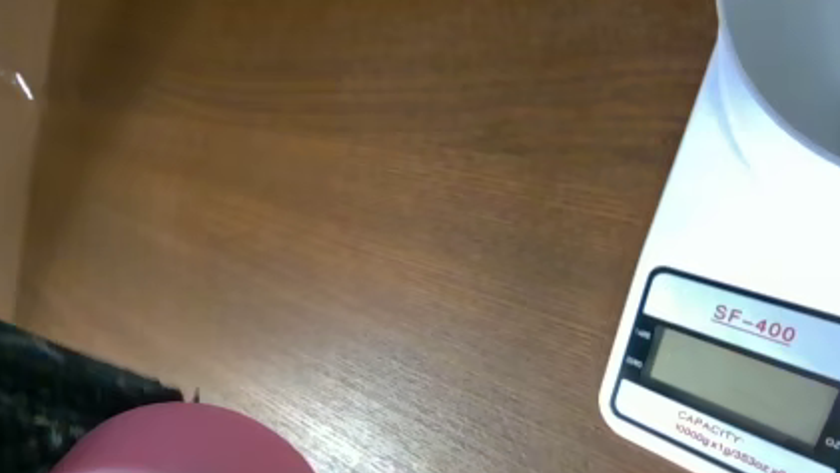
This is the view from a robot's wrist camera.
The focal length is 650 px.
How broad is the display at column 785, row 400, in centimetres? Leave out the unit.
1.8

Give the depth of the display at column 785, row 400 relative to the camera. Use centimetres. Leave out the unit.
19.1

